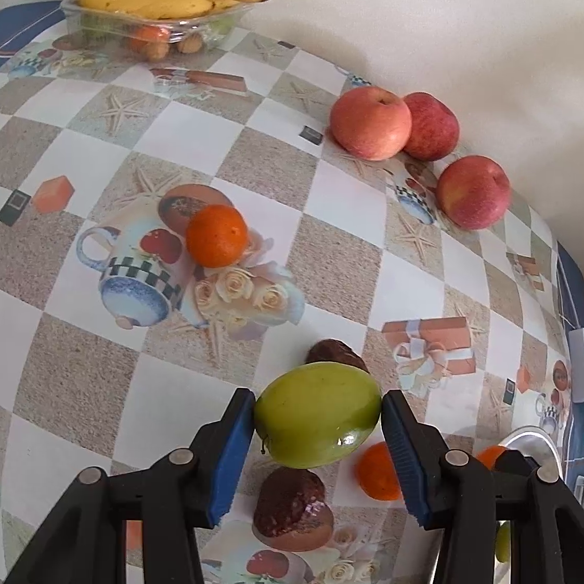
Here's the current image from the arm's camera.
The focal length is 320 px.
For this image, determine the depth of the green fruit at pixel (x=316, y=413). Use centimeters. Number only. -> 10.2
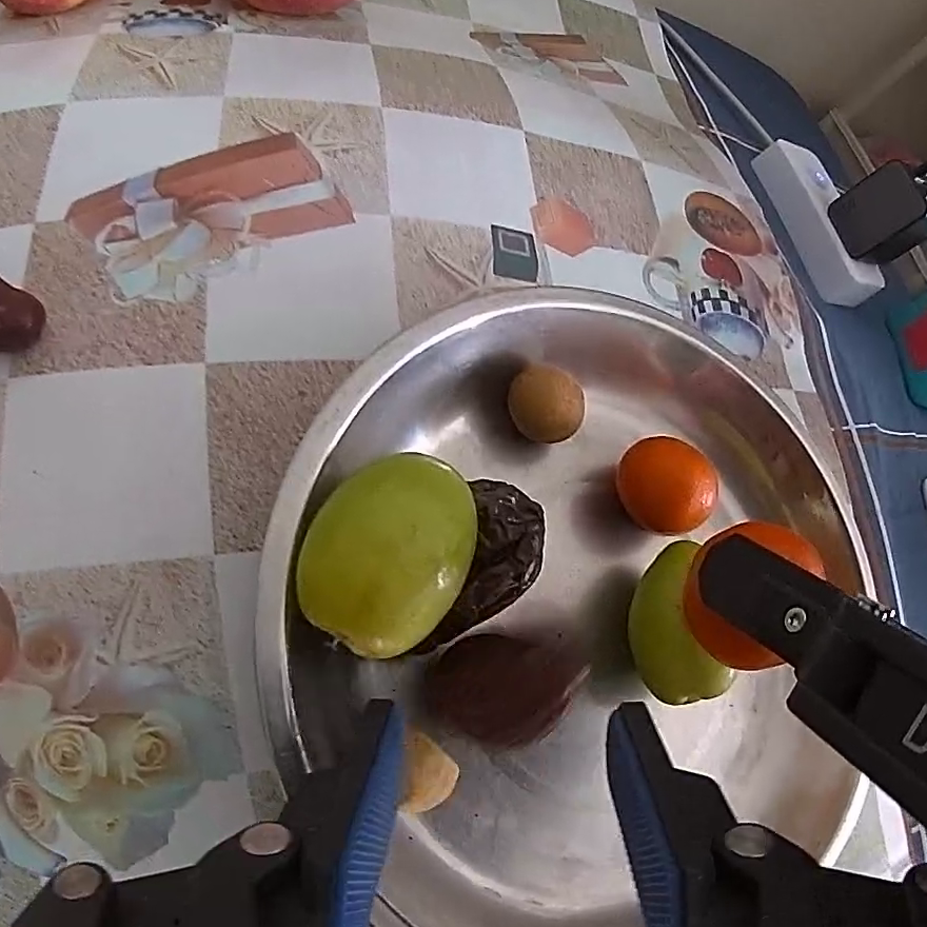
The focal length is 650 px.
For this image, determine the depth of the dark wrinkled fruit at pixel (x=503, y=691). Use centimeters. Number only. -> 17.7
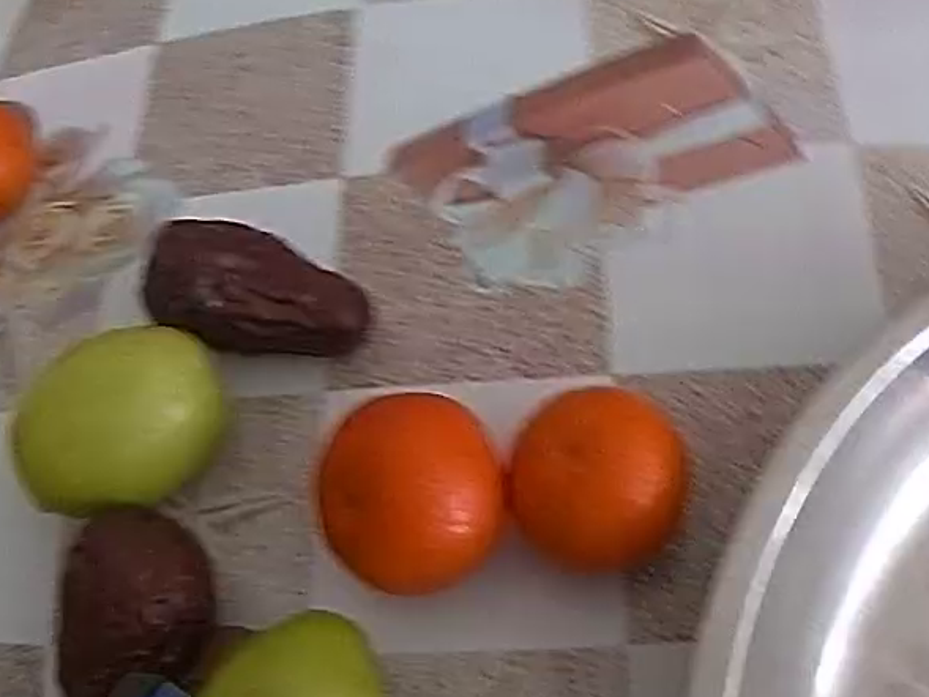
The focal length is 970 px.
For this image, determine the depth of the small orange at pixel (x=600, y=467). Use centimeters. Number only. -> 17.8
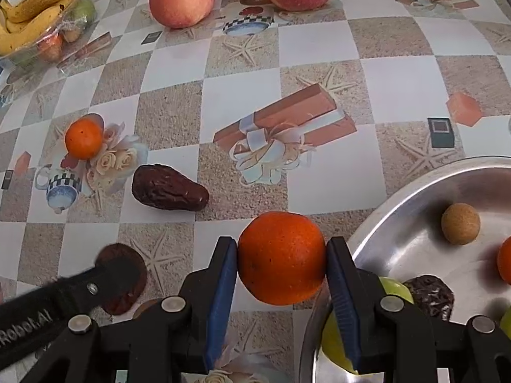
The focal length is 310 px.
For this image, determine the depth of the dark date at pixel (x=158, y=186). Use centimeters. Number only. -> 19.8
